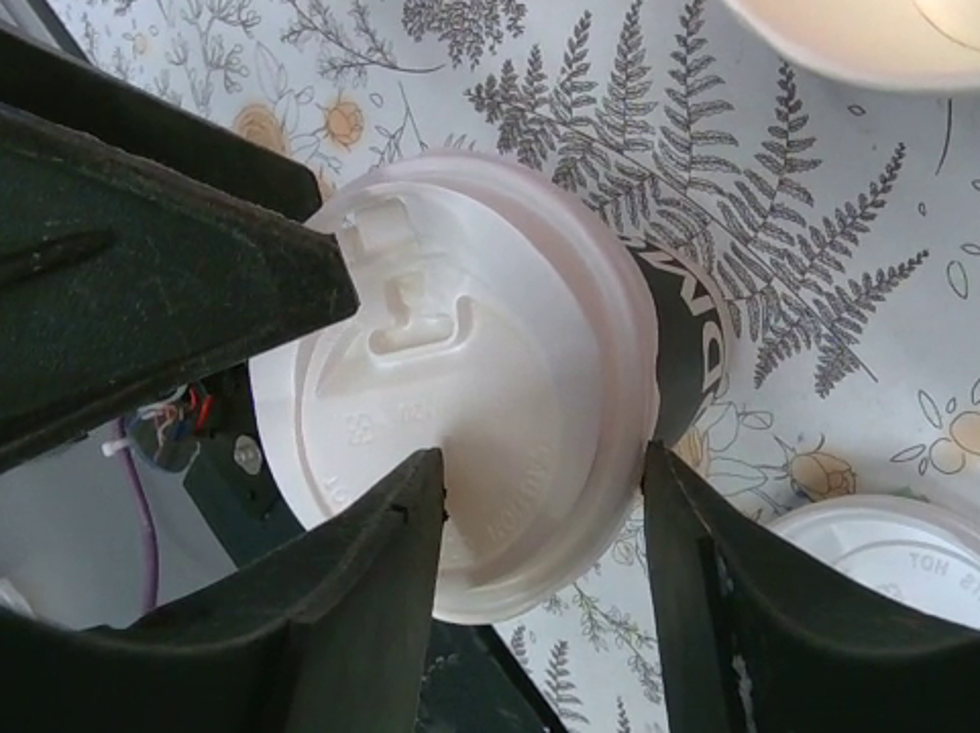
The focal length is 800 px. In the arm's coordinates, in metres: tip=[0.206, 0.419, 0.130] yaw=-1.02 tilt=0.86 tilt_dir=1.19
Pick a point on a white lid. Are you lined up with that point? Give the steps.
White lid: pixel (913, 552)
Going straight down, the gripper lands at: (543, 466)
Gap right in the image ≈ 0.049 m
Gap up in the image ≈ -0.045 m
Image right, in the arm's axes = (cos(yaw), sin(yaw)) = (cos(-1.02), sin(-1.02)) = (0.523, -0.852)
Image up, in the arm's axes = (-sin(yaw), cos(yaw)) = (0.852, 0.523)
Move = gap right * image right + gap up * image up = 0.049 * (0.523, -0.852) + (-0.045) * (0.852, 0.523) = (-0.013, -0.065) m
New position = tip + move = (0.206, 0.419) + (-0.013, -0.065) = (0.193, 0.354) m
Length of the move = sqrt((-0.013)^2 + (-0.065)^2) = 0.066 m
Lined up (within 0.02 m)? 0.066 >= 0.02, so no
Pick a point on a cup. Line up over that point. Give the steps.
Cup: pixel (530, 343)
Going straight down, the gripper lands at: (543, 466)
Gap right in the image ≈ 0.001 m
Gap up in the image ≈ 0.025 m
Image right, in the arm's axes = (cos(yaw), sin(yaw)) = (cos(-1.02), sin(-1.02)) = (0.523, -0.852)
Image up, in the arm's axes = (-sin(yaw), cos(yaw)) = (0.852, 0.523)
Move = gap right * image right + gap up * image up = 0.001 * (0.523, -0.852) + 0.025 * (0.852, 0.523) = (0.022, 0.012) m
New position = tip + move = (0.206, 0.419) + (0.022, 0.012) = (0.228, 0.431) m
Length of the move = sqrt(0.022^2 + 0.012^2) = 0.025 m
Lined up before moving (within 0.02 m)? 0.025 >= 0.02, so no
